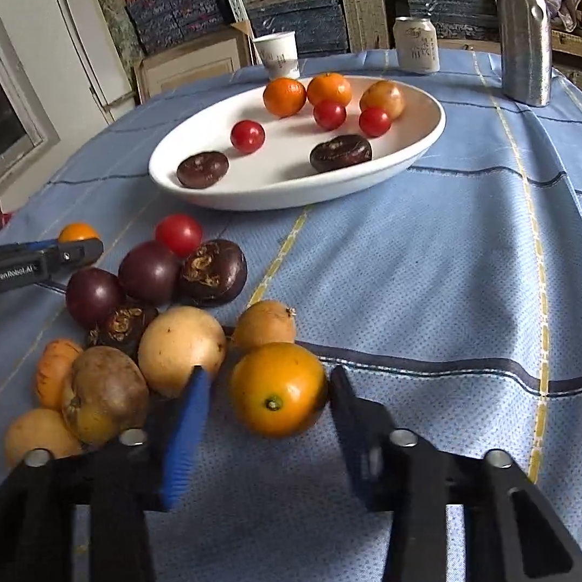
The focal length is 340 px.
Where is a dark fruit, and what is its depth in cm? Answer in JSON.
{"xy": [215, 271], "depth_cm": 17.4}
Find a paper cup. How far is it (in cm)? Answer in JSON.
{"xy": [278, 51], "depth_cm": 43.6}
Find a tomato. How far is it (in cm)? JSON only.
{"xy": [248, 134], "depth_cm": 26.2}
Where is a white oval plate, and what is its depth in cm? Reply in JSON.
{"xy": [272, 190], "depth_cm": 17.7}
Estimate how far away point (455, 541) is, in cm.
7.7
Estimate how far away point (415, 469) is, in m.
0.064
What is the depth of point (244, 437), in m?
0.128
